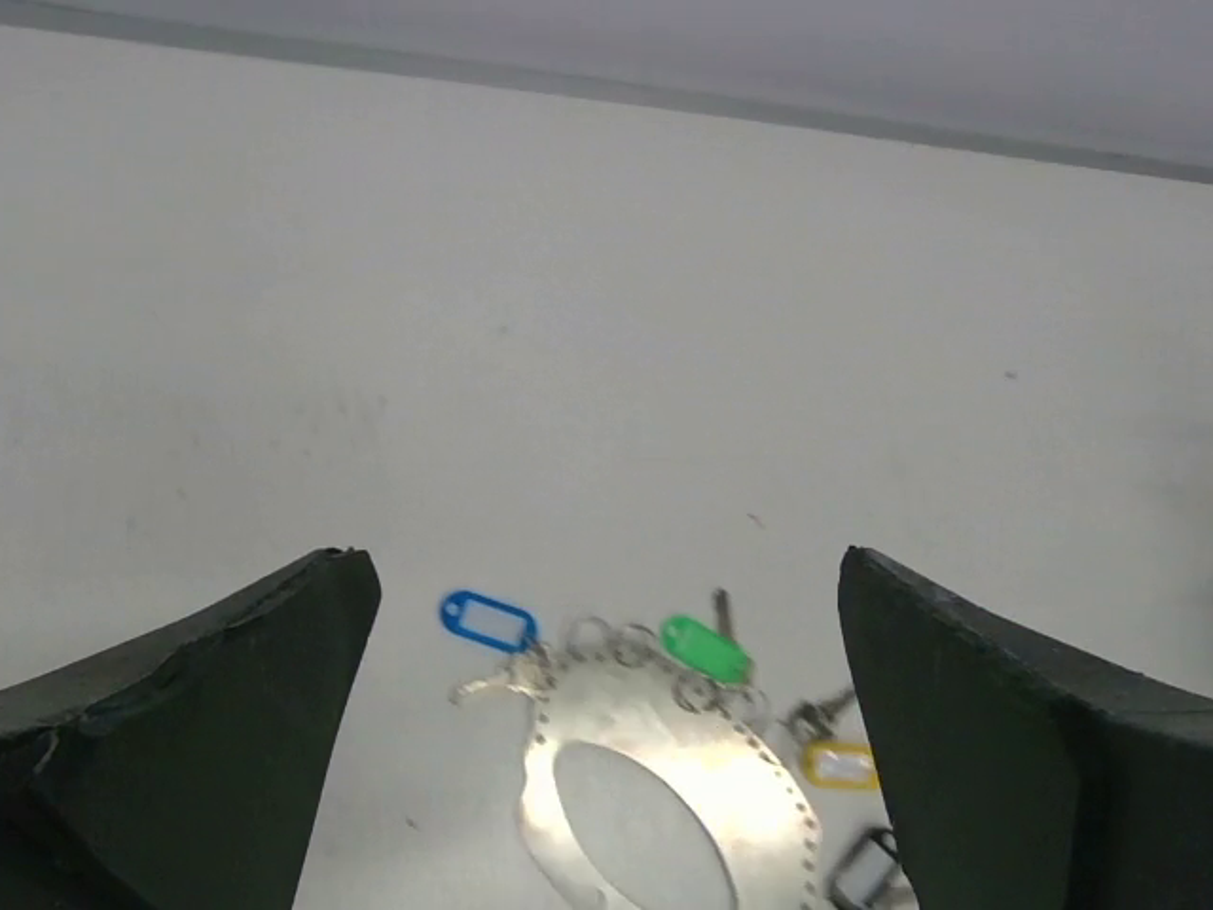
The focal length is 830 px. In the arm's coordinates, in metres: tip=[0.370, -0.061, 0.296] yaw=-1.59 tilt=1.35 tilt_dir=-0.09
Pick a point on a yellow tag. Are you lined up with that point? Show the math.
Yellow tag: pixel (838, 763)
Where the gripper would land if lowered straight down: (436, 746)
Offset right in the image ≈ 0.204 m
Offset up in the image ≈ 0.003 m
Image right, in the arm's axes = (cos(yaw), sin(yaw)) = (cos(-1.59), sin(-1.59)) = (-0.019, -1.000)
Image up, in the arm's axes = (-sin(yaw), cos(yaw)) = (1.000, -0.019)
Move = offset right × image right + offset up × image up = 0.204 × (-0.019, -1.000) + 0.003 × (1.000, -0.019) = (-0.001, -0.204) m
Goal = tip + move = (0.370, -0.061) + (-0.001, -0.204) = (0.369, -0.265) m
Distance to move = √((-0.001)² + (-0.204)²) = 0.204 m
Lined up (within 0.02 m)? 0.204 ≥ 0.02, so no
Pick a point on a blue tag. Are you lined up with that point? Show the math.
Blue tag: pixel (457, 601)
Where the gripper would land if lowered straight down: (436, 746)
Offset right in the image ≈ 0.003 m
Offset up in the image ≈ 0.063 m
Image right, in the arm's axes = (cos(yaw), sin(yaw)) = (cos(-1.59), sin(-1.59)) = (-0.019, -1.000)
Image up, in the arm's axes = (-sin(yaw), cos(yaw)) = (1.000, -0.019)
Move = offset right × image right + offset up × image up = 0.003 × (-0.019, -1.000) + 0.063 × (1.000, -0.019) = (0.063, -0.004) m
Goal = tip + move = (0.370, -0.061) + (0.063, -0.004) = (0.433, -0.065) m
Distance to move = √(0.063² + (-0.004)²) = 0.063 m
Lined up (within 0.02 m)? 0.063 ≥ 0.02, so no
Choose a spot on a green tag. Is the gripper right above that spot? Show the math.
Green tag: pixel (692, 643)
Where the gripper would land if lowered straight down: (436, 746)
Offset right in the image ≈ 0.121 m
Offset up in the image ≈ 0.054 m
Image right, in the arm's axes = (cos(yaw), sin(yaw)) = (cos(-1.59), sin(-1.59)) = (-0.019, -1.000)
Image up, in the arm's axes = (-sin(yaw), cos(yaw)) = (1.000, -0.019)
Move = offset right × image right + offset up × image up = 0.121 × (-0.019, -1.000) + 0.054 × (1.000, -0.019) = (0.052, -0.122) m
Goal = tip + move = (0.370, -0.061) + (0.052, -0.122) = (0.422, -0.183) m
Distance to move = √(0.052² + (-0.122)²) = 0.133 m
Lined up (within 0.02 m)? 0.133 ≥ 0.02, so no
